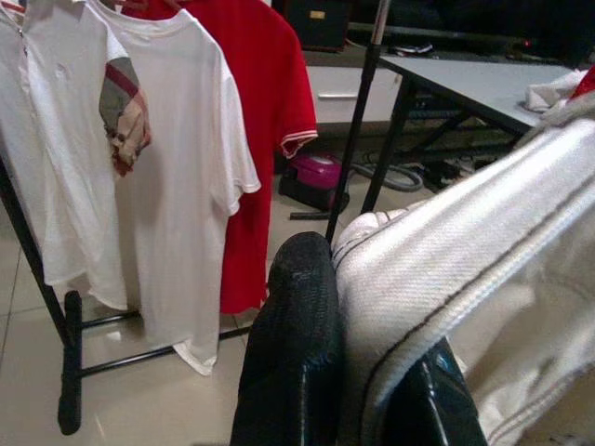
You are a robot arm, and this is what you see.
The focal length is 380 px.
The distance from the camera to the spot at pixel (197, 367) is 87.4 cm.
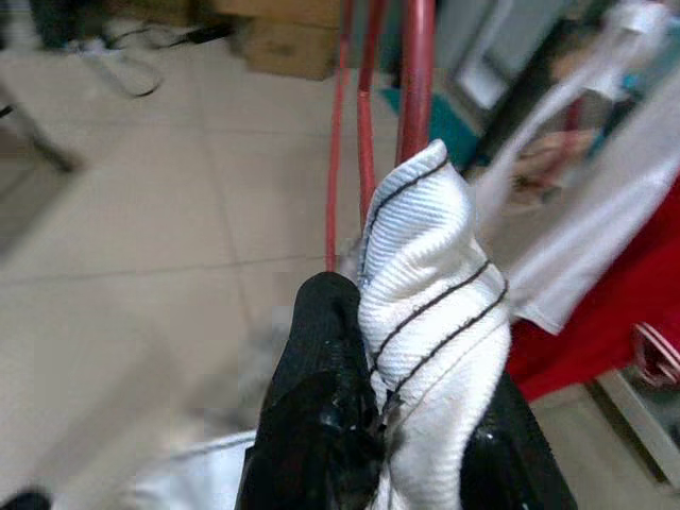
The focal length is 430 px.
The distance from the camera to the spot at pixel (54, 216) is 94.8 cm.
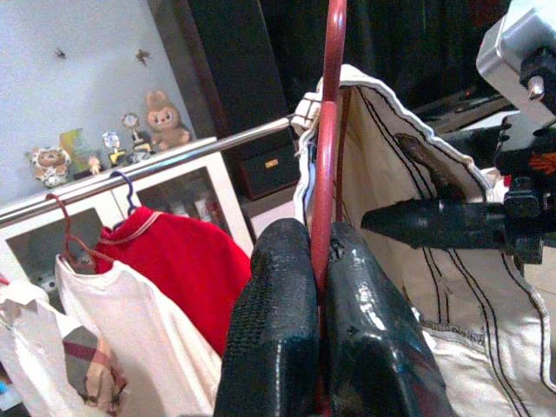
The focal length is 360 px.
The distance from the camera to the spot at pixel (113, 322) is 59.1 cm.
